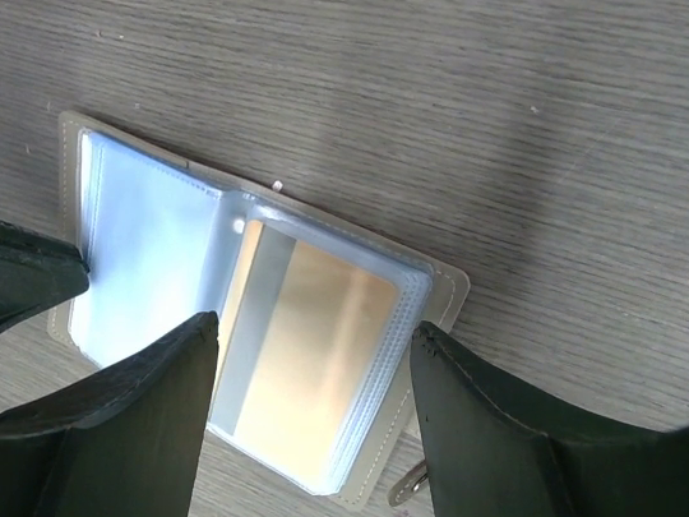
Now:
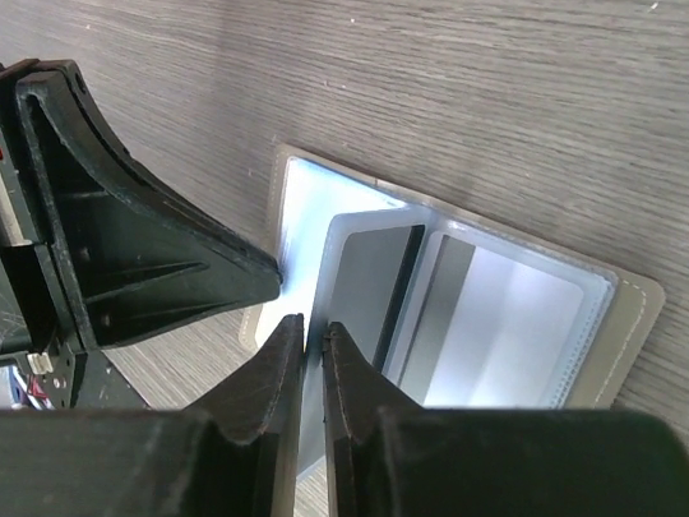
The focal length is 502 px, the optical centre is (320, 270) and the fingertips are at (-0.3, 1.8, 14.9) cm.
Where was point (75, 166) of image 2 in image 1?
out of view
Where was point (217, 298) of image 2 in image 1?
[11, 306]
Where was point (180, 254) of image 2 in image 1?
out of view
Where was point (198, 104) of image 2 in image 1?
out of view
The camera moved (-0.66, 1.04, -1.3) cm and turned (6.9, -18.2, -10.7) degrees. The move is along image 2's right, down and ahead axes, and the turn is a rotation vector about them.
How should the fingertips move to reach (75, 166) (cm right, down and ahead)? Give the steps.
Same point in image 1: out of view, so can't triangulate
Depth ≈ 16.6 cm
Right of the camera = (x - centre x) · depth / focal length = (75 - 320) · 16.6 / 502 = -8.1 cm
Down from the camera = (y - centre y) · depth / focal length = (166 - 270) · 16.6 / 502 = -3.4 cm
From the fingertips = (right, down, depth) - fingertips = (-8.1, -3.4, 16.6) - (-0.3, 1.8, 14.9) = (-7.8, -5.2, 1.7) cm
If I closed now, would that point be between the fingertips? no
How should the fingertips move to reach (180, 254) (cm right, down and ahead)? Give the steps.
Same point in image 1: out of view, so can't triangulate
Depth ≈ 19.6 cm
Right of the camera = (x - centre x) · depth / focal length = (180 - 320) · 19.6 / 502 = -5.5 cm
Down from the camera = (y - centre y) · depth / focal length = (254 - 270) · 19.6 / 502 = -0.6 cm
From the fingertips = (right, down, depth) - fingertips = (-5.5, -0.6, 19.6) - (-0.3, 1.8, 14.9) = (-5.2, -2.4, 4.7) cm
If I closed now, would that point be between the fingertips? no
